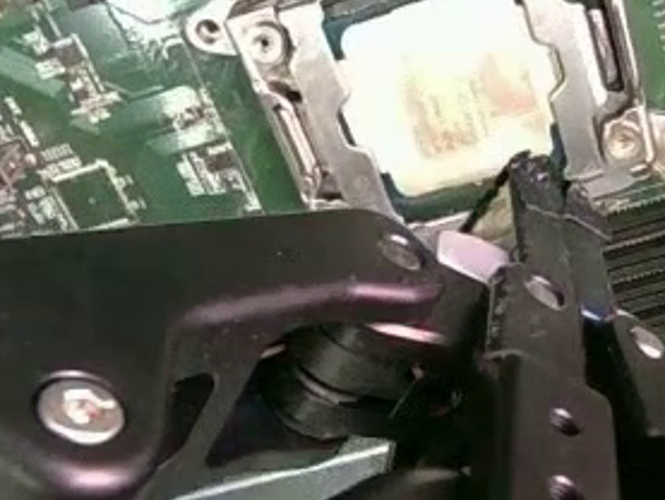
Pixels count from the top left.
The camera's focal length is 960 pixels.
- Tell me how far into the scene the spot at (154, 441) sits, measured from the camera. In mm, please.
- 73 millimeters
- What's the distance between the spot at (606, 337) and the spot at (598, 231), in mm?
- 32 millimeters
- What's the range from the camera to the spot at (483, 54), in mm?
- 206 millimeters
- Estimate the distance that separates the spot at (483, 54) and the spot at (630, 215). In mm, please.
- 57 millimeters
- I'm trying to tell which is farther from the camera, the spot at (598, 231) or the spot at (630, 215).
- the spot at (630, 215)
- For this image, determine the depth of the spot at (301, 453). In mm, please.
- 108 millimeters
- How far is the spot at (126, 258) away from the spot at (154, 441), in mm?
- 22 millimeters
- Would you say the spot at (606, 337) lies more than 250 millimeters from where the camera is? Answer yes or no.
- no
